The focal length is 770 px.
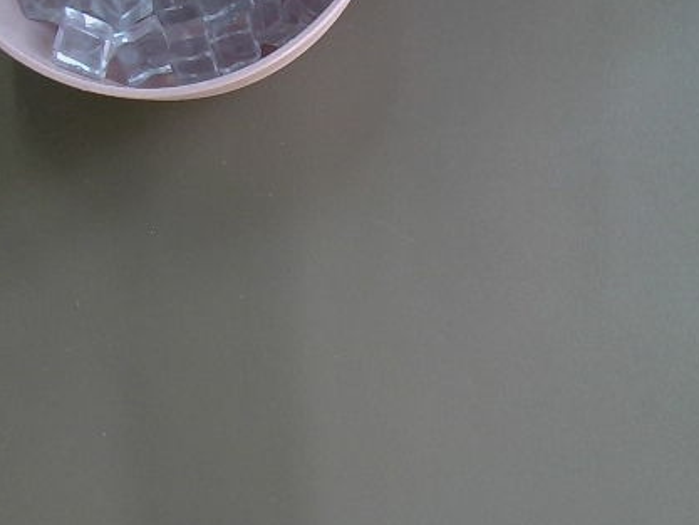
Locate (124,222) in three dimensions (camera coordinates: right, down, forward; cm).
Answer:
(-11.9, -2.1, 41.0)

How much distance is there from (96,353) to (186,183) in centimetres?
10.2

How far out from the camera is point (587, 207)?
1.310ft

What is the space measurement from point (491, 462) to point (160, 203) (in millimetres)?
220

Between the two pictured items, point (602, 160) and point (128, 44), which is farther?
point (602, 160)

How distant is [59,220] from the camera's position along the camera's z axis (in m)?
0.41

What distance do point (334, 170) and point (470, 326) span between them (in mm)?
107

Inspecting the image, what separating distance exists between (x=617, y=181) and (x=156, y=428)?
0.892 feet

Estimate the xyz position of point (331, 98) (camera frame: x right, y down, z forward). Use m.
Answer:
(-0.010, -0.086, 0.406)

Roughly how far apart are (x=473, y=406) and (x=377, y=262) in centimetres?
8.9

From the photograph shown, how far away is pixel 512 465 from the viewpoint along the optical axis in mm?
399

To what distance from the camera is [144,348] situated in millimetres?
409

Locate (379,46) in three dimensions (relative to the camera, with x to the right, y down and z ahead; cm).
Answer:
(1.6, -11.2, 40.5)

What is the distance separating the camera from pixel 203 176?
409 millimetres

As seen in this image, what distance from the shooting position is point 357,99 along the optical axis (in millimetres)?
405

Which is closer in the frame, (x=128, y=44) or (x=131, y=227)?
(x=128, y=44)

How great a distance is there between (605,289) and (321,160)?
0.528ft

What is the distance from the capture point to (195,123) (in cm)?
40.9

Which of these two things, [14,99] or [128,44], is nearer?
[128,44]

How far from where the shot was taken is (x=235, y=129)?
1.339 ft

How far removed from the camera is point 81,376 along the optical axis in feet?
1.35
